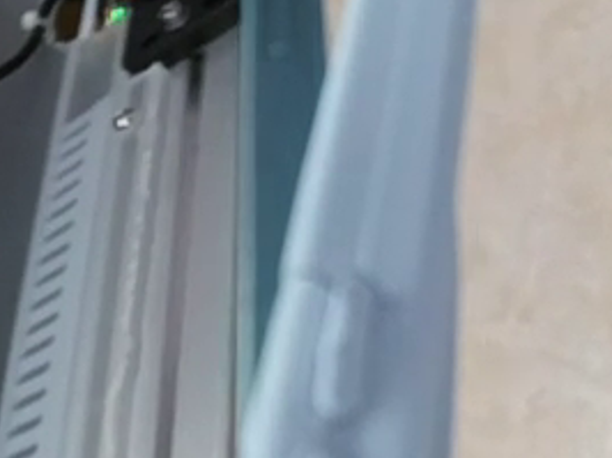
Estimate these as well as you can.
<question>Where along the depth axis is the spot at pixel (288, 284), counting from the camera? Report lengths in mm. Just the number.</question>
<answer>79</answer>
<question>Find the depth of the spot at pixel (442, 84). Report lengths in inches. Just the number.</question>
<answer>3.6</answer>
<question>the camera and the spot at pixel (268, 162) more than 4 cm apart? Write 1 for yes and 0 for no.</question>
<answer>1</answer>
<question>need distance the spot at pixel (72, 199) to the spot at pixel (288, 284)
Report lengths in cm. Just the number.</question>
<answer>39.0</answer>
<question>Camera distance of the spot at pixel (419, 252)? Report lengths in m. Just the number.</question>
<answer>0.082</answer>
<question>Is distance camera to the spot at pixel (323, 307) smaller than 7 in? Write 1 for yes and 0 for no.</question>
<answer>1</answer>
